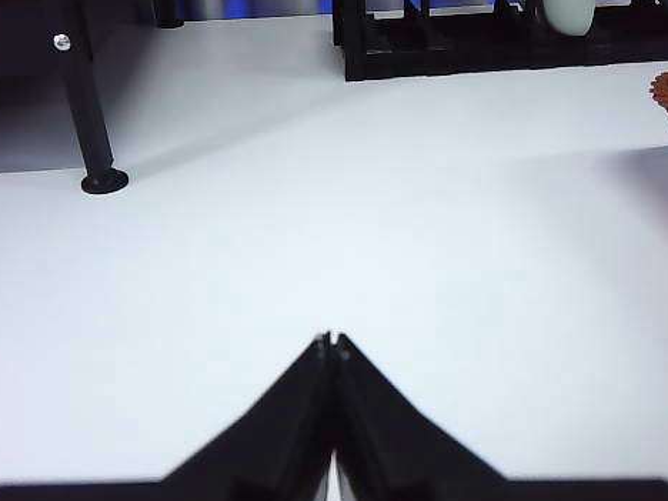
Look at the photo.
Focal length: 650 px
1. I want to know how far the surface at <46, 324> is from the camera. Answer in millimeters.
The depth is 303 mm.
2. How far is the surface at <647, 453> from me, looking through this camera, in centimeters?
23.9 cm or so.
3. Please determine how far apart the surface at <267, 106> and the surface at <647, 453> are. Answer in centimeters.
About 36.9 cm.
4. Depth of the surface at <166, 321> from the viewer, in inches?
11.9 in, roughly.
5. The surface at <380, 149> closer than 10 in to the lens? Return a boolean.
False
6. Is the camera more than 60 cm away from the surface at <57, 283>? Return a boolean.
False
